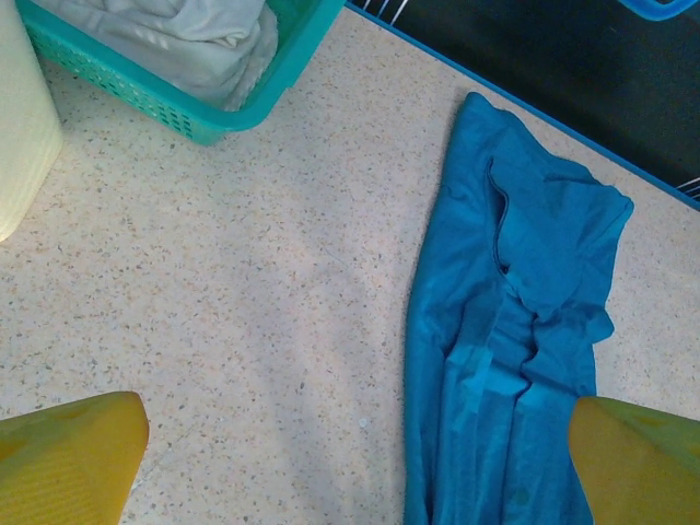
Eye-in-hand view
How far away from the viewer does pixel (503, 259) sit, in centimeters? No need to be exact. 45 cm
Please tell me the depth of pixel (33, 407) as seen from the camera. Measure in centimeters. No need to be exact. 29 cm
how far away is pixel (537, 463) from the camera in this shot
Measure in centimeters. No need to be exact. 42 cm
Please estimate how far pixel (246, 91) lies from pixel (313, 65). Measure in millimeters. 107 mm
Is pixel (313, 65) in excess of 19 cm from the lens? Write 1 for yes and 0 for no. 1
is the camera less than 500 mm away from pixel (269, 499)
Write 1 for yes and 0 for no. 1
